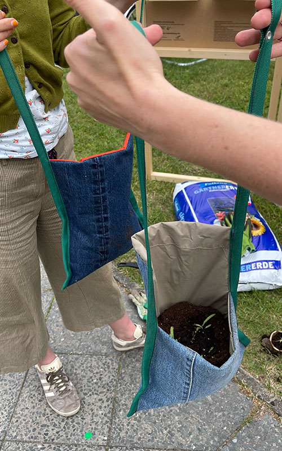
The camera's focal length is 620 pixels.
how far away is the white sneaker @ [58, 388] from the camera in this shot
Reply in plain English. Approximately 7.2 feet.
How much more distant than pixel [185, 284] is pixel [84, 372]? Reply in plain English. 2.0 feet farther.
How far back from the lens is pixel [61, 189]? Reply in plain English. Pixel [61, 189] sits about 5.2 feet away.
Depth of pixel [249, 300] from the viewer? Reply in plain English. Around 8.4 feet.
